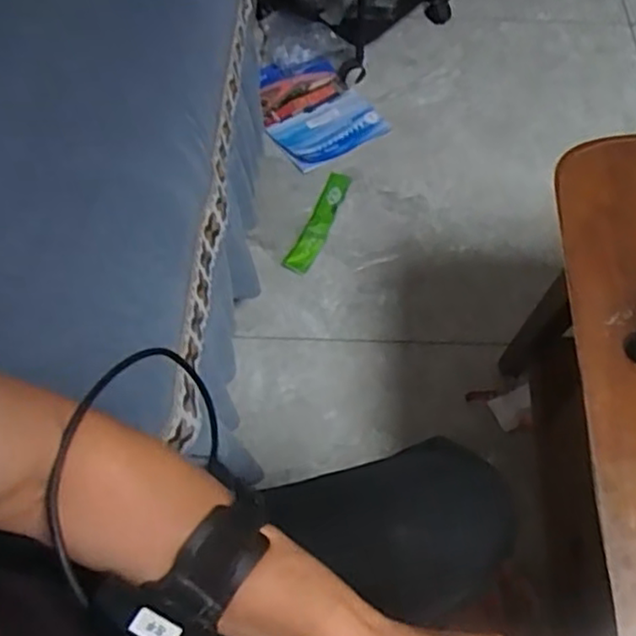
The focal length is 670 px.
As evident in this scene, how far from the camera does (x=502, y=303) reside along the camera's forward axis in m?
1.060

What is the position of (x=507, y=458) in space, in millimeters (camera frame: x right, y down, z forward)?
(272, 200, 960)

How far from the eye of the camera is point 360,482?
0.508m

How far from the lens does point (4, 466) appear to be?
0.340m

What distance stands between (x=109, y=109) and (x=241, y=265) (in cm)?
27.0

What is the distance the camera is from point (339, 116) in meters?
1.287

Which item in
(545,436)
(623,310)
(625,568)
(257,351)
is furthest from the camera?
(257,351)

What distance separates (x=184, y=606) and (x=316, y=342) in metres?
0.722

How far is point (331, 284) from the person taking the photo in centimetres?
111.1

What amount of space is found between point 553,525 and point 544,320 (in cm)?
29.3

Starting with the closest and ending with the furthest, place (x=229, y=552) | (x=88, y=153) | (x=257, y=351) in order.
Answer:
(x=229, y=552), (x=88, y=153), (x=257, y=351)

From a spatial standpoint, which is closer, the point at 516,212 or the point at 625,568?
the point at 625,568

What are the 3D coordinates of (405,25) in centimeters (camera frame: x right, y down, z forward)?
(19.5, -65.2, 145.5)

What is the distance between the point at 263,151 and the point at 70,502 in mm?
973

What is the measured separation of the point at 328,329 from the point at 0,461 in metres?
0.758

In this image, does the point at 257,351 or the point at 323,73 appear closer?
the point at 257,351

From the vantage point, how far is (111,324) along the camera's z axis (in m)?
0.648

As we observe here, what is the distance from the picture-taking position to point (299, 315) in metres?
1.082

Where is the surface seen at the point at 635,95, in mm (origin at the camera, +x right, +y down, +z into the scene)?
(627, -438, 1269)

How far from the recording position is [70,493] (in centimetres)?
36.1

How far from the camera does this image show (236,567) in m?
0.356

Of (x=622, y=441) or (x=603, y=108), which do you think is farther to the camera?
(x=603, y=108)

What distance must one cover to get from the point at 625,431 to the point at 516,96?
0.979 metres
